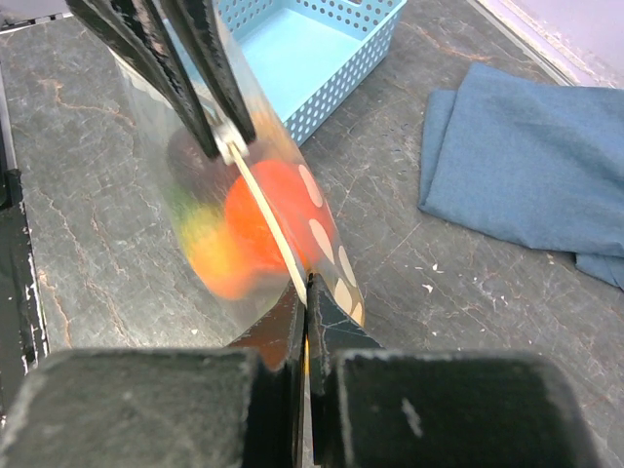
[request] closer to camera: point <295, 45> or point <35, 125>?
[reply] point <35, 125>
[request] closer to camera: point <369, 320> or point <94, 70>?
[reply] point <369, 320>
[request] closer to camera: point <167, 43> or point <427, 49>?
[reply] point <167, 43>
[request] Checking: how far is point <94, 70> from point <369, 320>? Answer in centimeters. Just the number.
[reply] 49.1
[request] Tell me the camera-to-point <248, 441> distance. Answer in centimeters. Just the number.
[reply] 3.6
